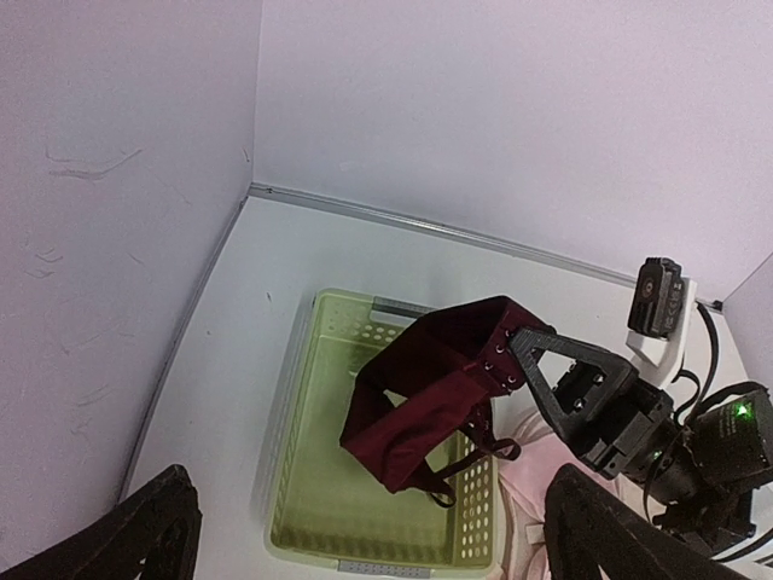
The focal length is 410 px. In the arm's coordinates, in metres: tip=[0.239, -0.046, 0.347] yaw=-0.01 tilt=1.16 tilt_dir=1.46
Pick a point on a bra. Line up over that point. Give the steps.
Bra: at (441, 381)
Going straight down, the gripper lands at: (302, 550)
Error right in the image ≈ 0.078 m
Error up in the image ≈ 0.108 m
Image right, in the arm's axes = (cos(yaw), sin(yaw)) = (cos(-0.01), sin(-0.01)) = (1.000, -0.010)
Image up, in the arm's axes = (-sin(yaw), cos(yaw)) = (0.010, 1.000)
Move = error right · image right + error up · image up = 0.078 · (1.000, -0.010) + 0.108 · (0.010, 1.000) = (0.079, 0.107) m
Goal = tip + move = (0.239, -0.046) + (0.079, 0.107) = (0.318, 0.061) m
Distance to move = √(0.079² + 0.107²) = 0.133 m
Lined up already (within 0.02 m)? 0.133 ≥ 0.02, so no
